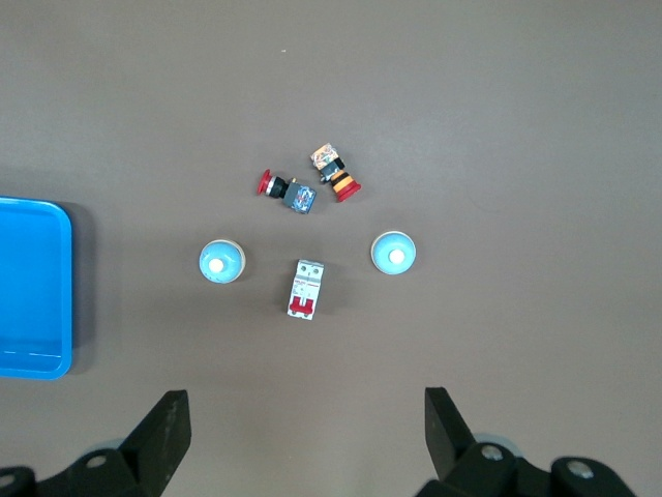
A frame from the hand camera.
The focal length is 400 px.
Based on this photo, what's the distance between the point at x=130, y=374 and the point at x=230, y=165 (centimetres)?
My estimate is 36.0 centimeters.
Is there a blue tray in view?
yes
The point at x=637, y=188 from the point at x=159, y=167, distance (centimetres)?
Around 69.3 centimeters, point to point.
